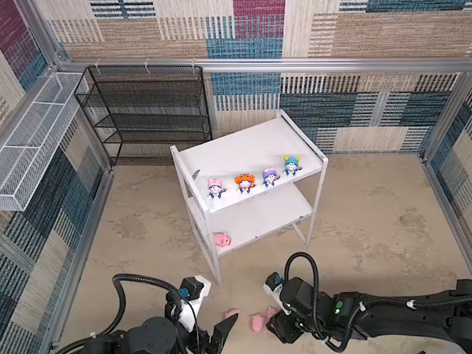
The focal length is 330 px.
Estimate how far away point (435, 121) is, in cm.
116.4
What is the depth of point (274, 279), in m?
0.775
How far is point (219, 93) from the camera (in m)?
1.066
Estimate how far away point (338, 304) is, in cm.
64.0
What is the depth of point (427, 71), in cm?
102.4
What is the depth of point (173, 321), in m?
0.573
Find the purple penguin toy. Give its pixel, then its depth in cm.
(269, 175), 68.3 cm
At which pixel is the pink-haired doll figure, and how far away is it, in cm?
(215, 189), 66.6 cm
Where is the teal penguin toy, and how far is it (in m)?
(291, 164), 0.701 m
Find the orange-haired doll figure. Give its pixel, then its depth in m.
(245, 182), 0.671 m
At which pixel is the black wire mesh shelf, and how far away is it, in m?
(138, 113), 1.119 m
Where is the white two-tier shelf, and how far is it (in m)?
(246, 182), 0.672 m
